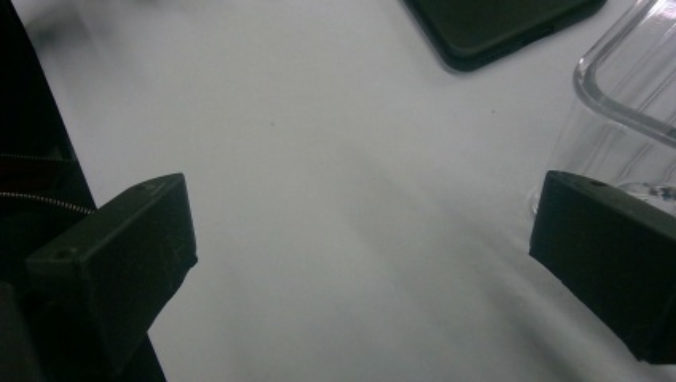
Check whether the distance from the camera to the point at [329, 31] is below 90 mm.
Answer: no
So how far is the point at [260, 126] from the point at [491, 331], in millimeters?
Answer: 150
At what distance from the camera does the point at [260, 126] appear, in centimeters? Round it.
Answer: 20
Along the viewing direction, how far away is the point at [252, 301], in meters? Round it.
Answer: 0.15
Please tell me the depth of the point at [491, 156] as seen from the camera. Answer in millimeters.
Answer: 146
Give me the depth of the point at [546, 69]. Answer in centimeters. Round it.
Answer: 15
